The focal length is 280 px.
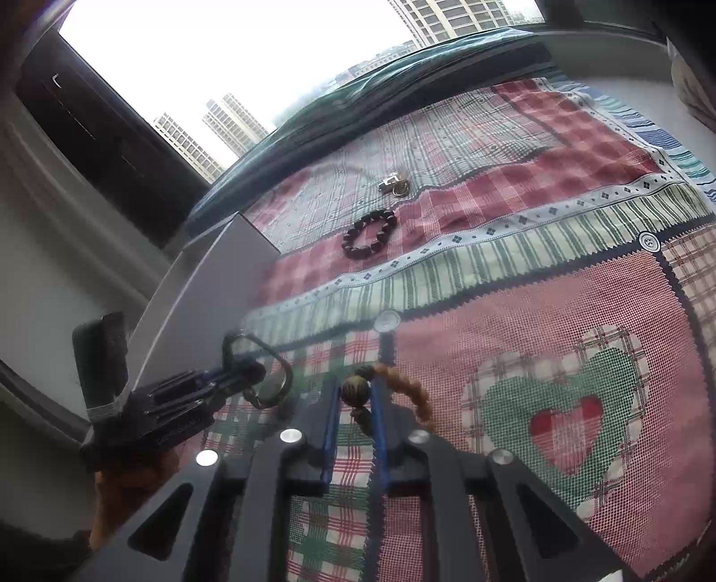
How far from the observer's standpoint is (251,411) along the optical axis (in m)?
0.264

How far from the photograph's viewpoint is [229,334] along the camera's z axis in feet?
1.173

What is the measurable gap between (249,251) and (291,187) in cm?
28.9

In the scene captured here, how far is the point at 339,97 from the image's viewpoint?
1.587 ft

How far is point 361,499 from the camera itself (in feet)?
0.502

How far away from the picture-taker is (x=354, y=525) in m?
0.145

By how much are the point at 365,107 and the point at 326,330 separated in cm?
51.6

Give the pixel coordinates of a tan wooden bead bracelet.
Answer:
(405, 387)

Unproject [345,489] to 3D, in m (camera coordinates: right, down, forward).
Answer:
(-0.005, 0.126, 0.162)

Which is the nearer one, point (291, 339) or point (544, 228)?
point (544, 228)

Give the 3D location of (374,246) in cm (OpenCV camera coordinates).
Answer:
(2.3, -6.8, 29.3)

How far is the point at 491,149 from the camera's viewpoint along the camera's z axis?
27.9cm

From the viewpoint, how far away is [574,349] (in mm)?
129

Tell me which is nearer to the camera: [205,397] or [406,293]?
[205,397]

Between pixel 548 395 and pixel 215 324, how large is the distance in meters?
0.380

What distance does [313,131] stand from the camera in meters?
0.546

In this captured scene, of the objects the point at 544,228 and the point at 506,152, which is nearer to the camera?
the point at 544,228

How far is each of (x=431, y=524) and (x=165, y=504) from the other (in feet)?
0.215
